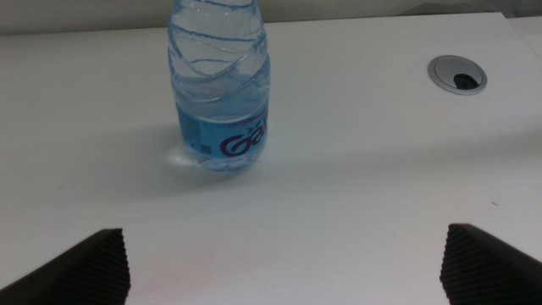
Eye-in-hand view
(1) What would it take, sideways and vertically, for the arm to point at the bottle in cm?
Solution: left by 4.3 cm, then up by 2.2 cm
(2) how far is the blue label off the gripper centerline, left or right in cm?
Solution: left by 4.1 cm
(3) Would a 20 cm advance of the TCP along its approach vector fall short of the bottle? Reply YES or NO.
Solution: NO
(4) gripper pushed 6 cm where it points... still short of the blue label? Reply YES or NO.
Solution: YES
